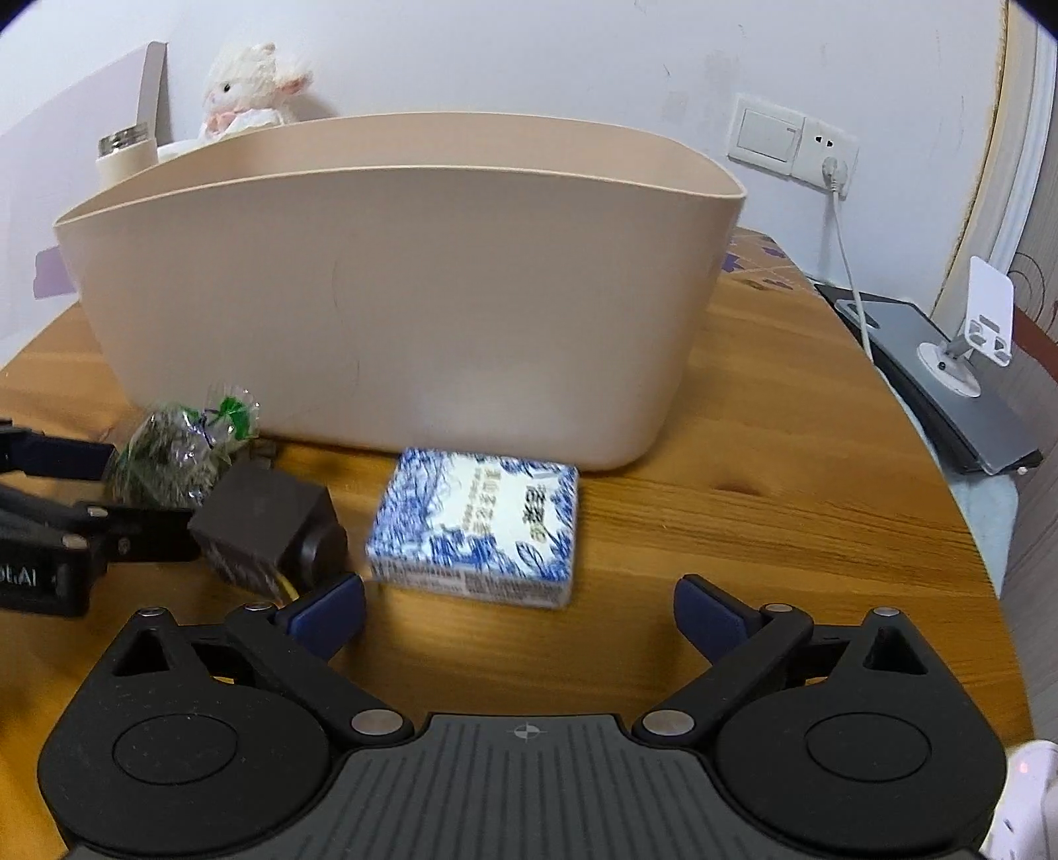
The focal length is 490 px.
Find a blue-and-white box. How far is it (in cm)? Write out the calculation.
Location: (473, 526)
Edges: (375, 515), (576, 539)
Size in the image = √((576 − 375)² + (539 − 515)²) = 202 px
Physical size ≈ 6.5 cm
Depth = focal length × physical size ÷ size in the image = 490 × 6.5 ÷ 202 = 15.8 cm
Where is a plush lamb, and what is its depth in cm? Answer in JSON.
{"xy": [255, 86], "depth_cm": 37.0}
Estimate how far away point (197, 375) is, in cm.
16.9
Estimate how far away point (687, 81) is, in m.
0.422
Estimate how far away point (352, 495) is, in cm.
18.5
